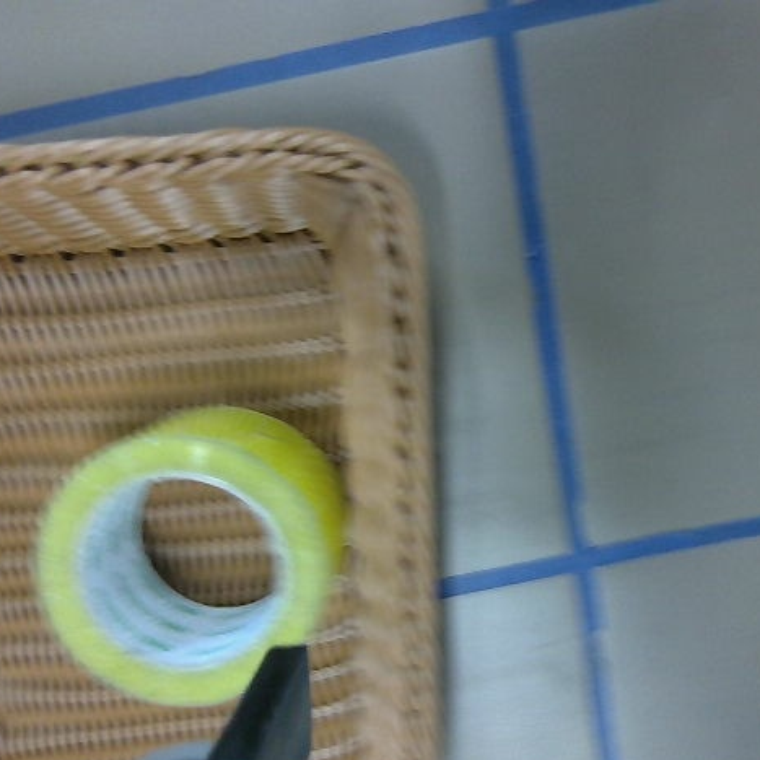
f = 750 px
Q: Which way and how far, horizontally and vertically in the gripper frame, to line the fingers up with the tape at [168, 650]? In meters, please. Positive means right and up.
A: (-0.138, -0.063)
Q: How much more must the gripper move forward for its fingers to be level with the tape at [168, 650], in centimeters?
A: 13.8
